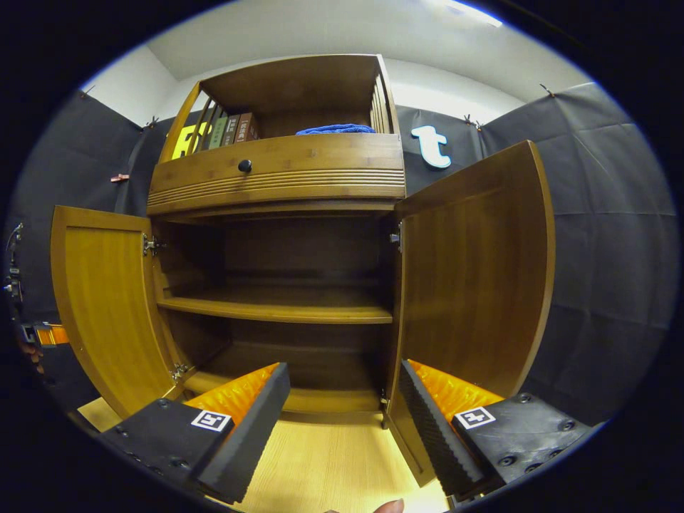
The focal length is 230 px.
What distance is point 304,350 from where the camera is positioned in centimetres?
77.7

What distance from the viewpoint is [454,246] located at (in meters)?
0.220

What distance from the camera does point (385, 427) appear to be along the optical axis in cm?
43.9

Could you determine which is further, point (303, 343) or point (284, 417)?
point (303, 343)

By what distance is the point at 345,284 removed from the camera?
0.753 metres

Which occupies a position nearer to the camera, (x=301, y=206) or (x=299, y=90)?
(x=301, y=206)

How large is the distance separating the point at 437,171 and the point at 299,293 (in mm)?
904

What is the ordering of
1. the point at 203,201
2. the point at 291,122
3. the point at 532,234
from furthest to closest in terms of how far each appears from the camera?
the point at 291,122 > the point at 203,201 > the point at 532,234

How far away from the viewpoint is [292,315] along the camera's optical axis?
0.418m

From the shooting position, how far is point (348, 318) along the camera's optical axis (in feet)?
1.357

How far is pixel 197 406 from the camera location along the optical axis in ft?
0.236

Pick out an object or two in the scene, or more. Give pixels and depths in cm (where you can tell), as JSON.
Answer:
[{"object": "small dark knob", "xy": [244, 165], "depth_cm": 35.5}, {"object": "folded blue cloth", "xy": [337, 129], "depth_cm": 45.9}, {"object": "pale wooden floor", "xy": [325, 462]}, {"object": "shoe cabinet", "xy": [283, 184], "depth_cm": 37.4}]

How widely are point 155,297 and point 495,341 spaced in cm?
62.1

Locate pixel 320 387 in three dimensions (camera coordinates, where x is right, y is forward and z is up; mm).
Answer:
(-62, 551, -421)

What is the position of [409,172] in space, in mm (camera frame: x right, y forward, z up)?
(312, 965, 442)

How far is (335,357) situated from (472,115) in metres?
1.679

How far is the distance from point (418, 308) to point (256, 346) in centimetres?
69.8

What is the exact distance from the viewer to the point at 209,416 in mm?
62
